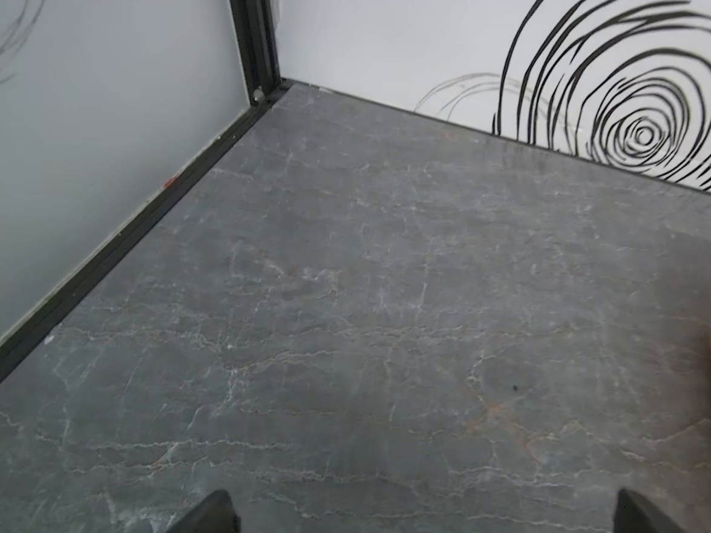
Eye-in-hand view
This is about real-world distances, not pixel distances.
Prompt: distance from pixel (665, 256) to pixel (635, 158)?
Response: roughly 0.159 m

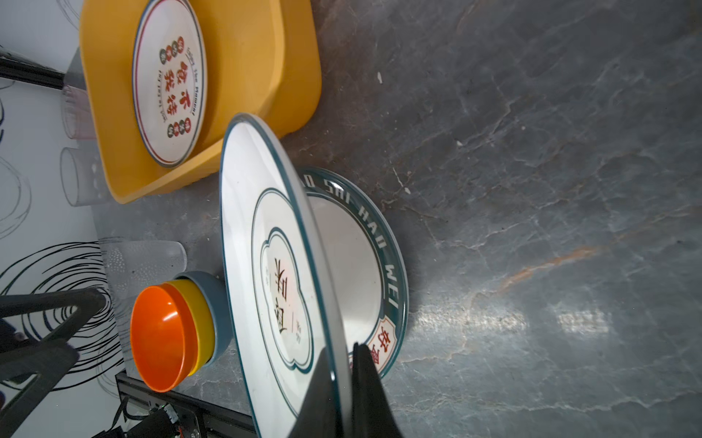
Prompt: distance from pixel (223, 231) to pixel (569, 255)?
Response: roughly 0.261 m

